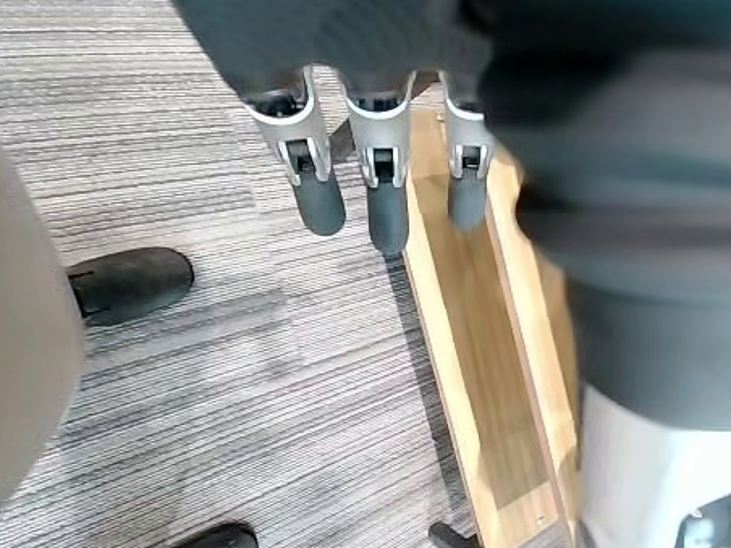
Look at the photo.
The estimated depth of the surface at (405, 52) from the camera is 74 mm.
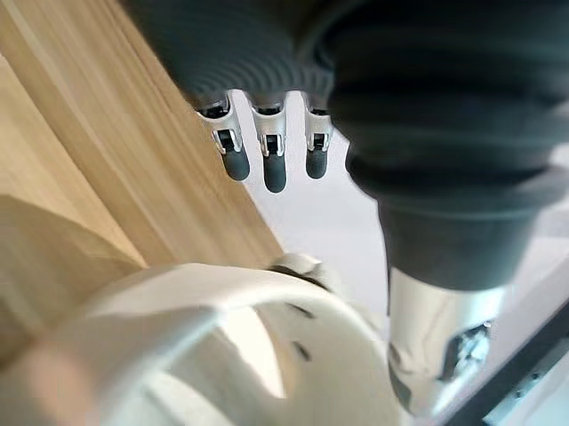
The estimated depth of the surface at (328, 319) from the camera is 96 mm.
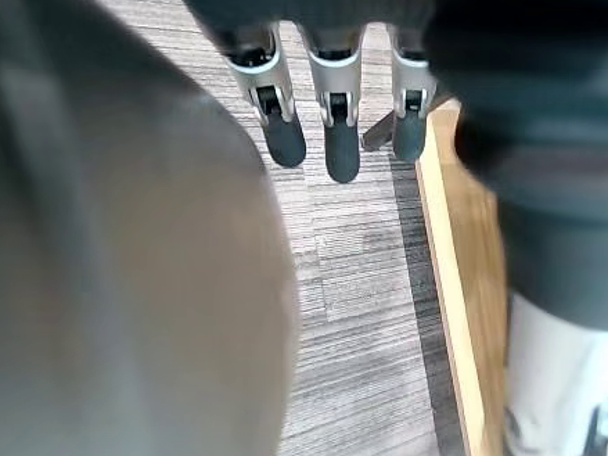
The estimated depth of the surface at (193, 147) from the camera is 124 mm.
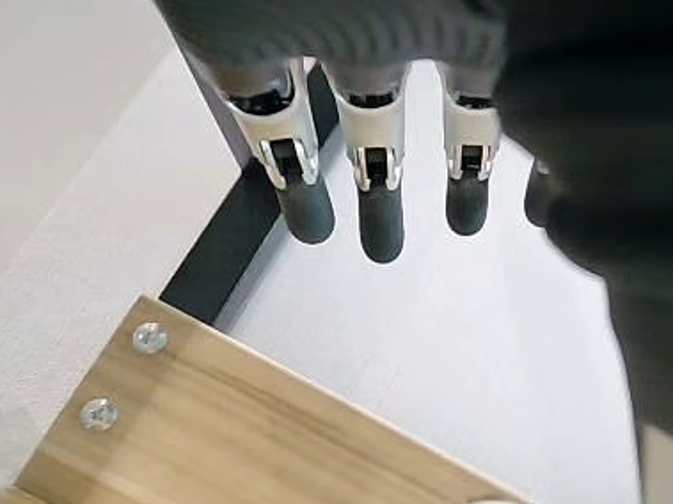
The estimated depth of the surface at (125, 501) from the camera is 136 mm.
